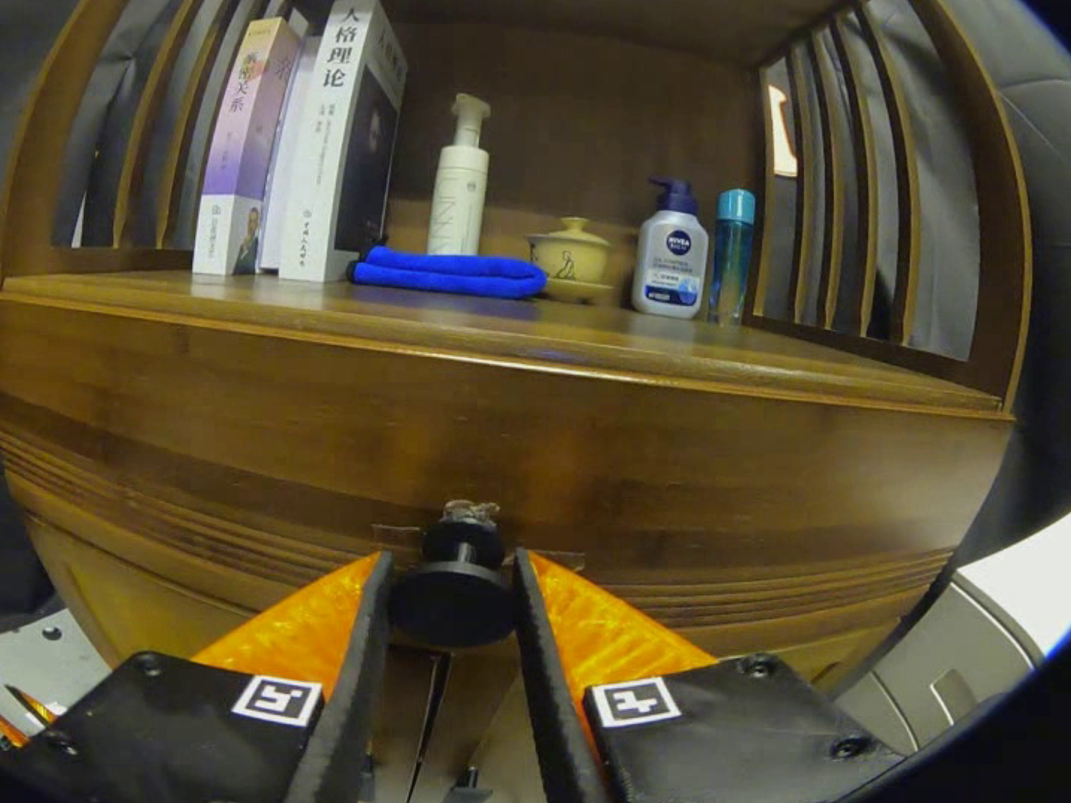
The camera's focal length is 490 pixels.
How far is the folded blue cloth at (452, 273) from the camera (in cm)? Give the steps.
Real size ≈ 13.3 cm
Edge pixels: (356, 265), (547, 281)
Size in pixels = √((547 - 356)² + (281 - 265)²) = 192 px
Distance = focal length × real size / size in pixels = 490 × 13.3 / 192 = 33.9 cm
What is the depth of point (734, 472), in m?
0.14
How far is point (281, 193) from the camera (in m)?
0.32
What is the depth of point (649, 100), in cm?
43.2
